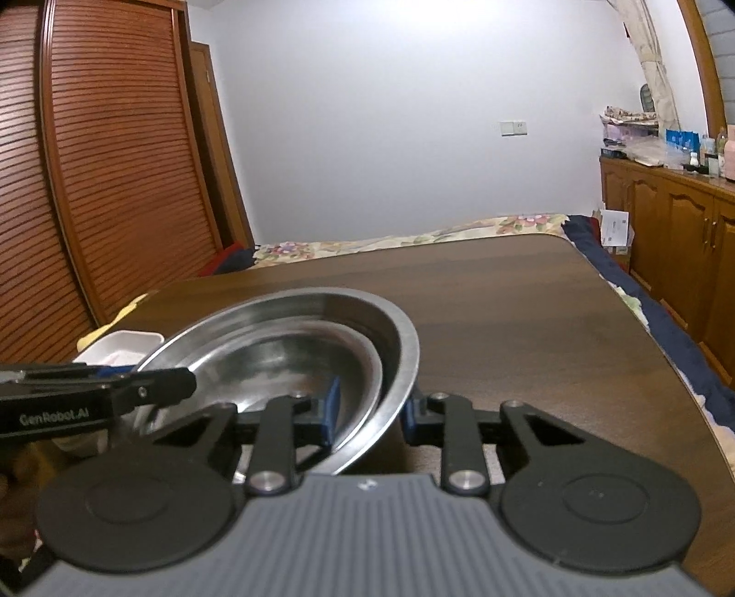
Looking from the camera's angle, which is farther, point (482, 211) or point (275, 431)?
point (482, 211)

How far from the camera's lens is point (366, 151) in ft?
6.670

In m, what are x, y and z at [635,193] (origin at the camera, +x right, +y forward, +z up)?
(1.378, 1.303, 0.568)

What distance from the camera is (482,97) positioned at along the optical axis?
170.9 cm

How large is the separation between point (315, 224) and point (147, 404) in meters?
2.298

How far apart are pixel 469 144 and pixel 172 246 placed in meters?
1.723

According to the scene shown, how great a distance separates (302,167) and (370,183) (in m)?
0.487

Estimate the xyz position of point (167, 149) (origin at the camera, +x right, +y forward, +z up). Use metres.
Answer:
(-0.798, 1.059, 0.598)

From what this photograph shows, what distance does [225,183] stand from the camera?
84.69 inches

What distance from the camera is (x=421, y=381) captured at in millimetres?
209

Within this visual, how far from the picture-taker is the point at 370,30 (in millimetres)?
1637

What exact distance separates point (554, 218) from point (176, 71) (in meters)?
1.735

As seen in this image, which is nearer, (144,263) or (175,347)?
(175,347)

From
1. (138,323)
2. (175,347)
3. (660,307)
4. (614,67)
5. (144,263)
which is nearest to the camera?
(175,347)

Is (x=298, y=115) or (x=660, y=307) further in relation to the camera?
(x=298, y=115)

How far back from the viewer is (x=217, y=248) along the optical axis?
138.6 cm

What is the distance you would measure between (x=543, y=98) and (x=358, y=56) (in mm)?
1178

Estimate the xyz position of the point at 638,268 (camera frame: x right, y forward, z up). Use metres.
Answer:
(1.435, 1.402, 0.183)

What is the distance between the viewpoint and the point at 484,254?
37.5cm

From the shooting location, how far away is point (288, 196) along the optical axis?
7.517 ft

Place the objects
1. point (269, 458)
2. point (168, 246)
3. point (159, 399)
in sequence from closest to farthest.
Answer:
point (269, 458)
point (159, 399)
point (168, 246)

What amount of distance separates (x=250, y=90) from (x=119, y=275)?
1.796 metres

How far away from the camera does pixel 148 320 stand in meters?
0.419
